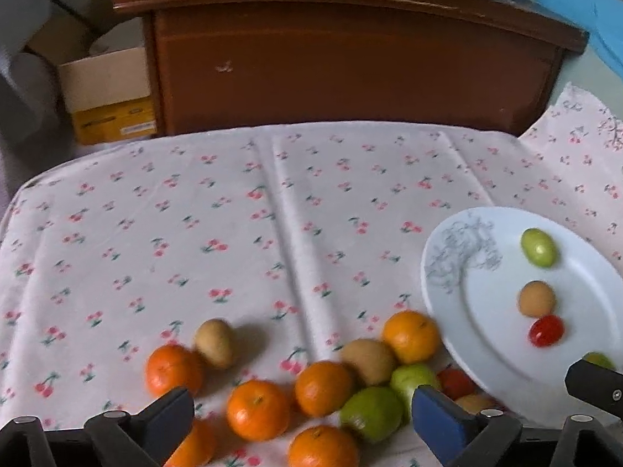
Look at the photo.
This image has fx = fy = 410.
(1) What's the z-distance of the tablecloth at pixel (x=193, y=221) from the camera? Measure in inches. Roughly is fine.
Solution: 12 inches
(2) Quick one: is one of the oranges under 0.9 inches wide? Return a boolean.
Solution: False
